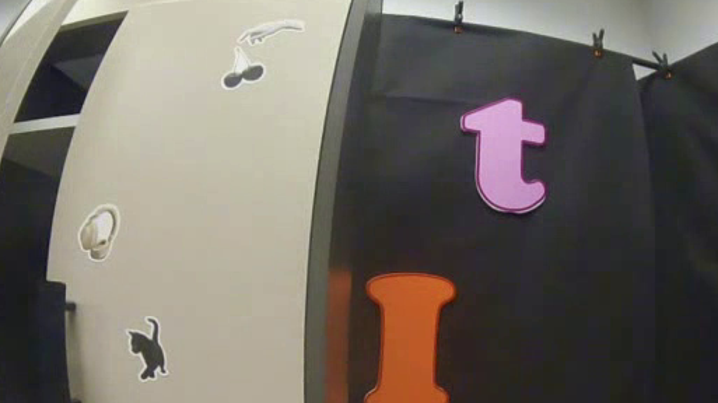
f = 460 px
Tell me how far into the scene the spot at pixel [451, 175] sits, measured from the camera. 0.868 m.
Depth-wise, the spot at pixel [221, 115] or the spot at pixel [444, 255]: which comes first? The spot at pixel [221, 115].
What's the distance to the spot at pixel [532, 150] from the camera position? 0.883 m.
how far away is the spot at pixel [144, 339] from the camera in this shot 0.326 m.
